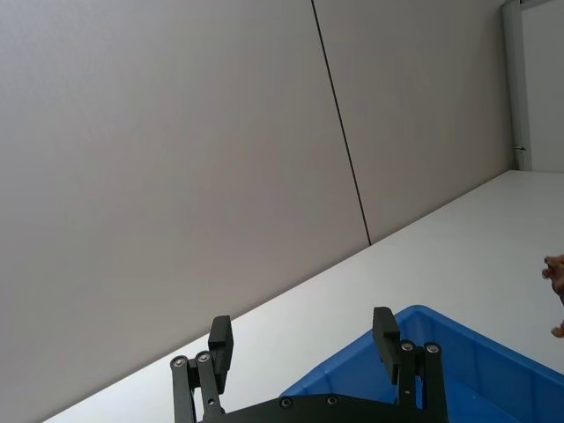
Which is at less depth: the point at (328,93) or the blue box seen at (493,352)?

blue box seen at (493,352)

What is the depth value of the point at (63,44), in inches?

15.5

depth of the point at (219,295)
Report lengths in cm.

52.0

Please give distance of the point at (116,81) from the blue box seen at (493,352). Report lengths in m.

0.485

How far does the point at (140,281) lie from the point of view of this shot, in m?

0.461

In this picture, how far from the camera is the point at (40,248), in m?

0.403

